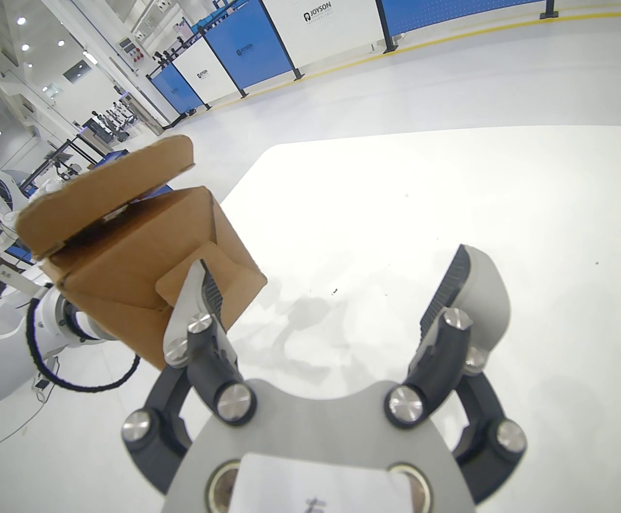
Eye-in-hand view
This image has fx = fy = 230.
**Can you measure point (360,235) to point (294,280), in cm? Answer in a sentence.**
They're about 13.6 centimeters apart.

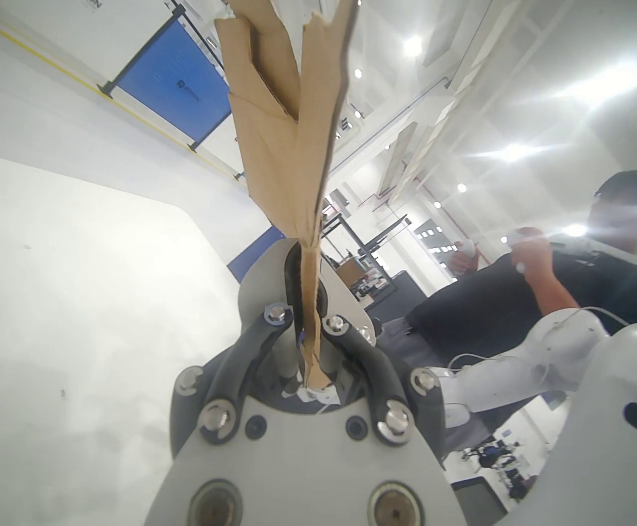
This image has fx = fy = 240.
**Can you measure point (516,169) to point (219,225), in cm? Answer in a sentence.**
They're about 522.7 centimeters apart.

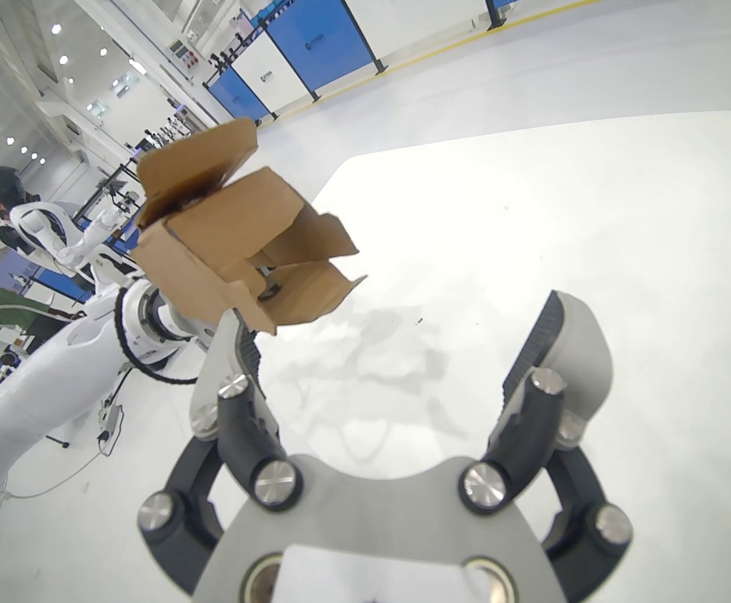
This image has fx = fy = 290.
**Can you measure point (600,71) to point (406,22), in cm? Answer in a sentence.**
They're about 231.6 centimeters apart.

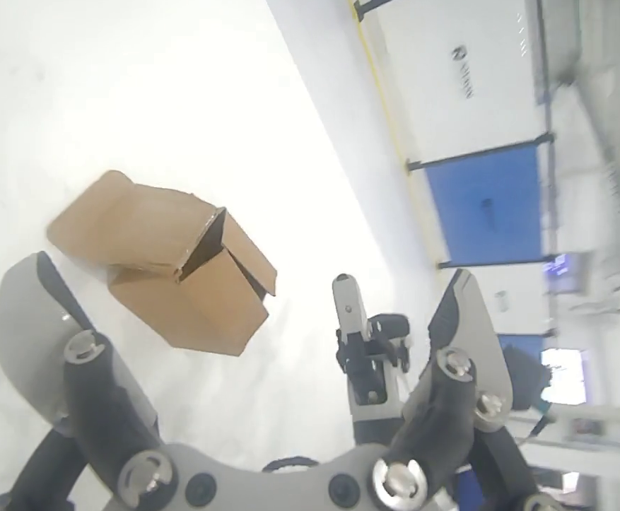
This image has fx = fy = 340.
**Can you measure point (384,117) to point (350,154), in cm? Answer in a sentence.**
They're about 98.4 centimeters apart.

